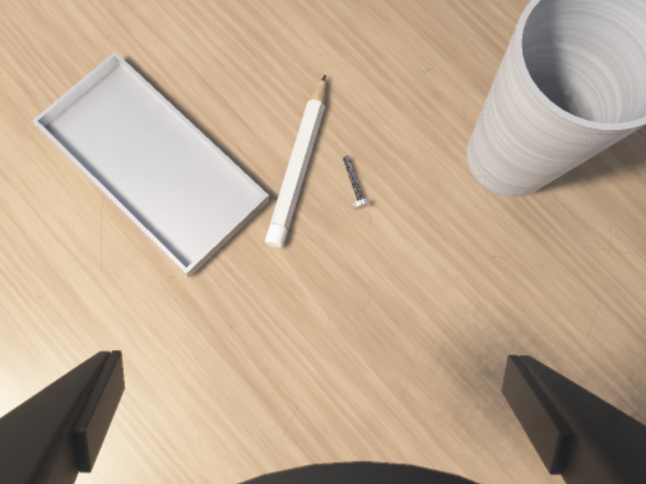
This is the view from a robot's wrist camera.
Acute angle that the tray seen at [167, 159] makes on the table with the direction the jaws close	44 degrees
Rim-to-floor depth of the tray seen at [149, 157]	0.009 m
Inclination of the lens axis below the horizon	73 degrees
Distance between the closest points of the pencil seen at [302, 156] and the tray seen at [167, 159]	0.005 m
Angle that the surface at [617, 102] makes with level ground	84 degrees
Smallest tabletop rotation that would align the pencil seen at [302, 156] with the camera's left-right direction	75 degrees
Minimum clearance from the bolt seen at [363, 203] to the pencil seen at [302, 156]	0.019 m
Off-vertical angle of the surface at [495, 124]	6 degrees
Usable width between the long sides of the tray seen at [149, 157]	0.060 m
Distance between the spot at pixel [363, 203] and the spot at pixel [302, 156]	0.045 m
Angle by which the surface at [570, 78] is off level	84 degrees
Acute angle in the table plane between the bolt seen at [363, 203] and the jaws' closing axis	73 degrees
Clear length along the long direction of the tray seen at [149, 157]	0.127 m
